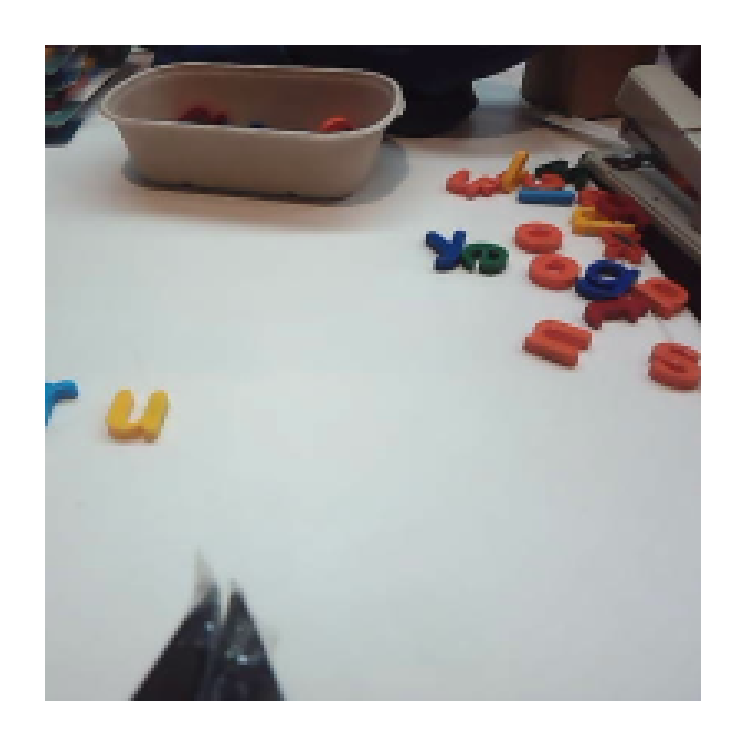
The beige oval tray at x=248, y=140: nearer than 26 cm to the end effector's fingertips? No
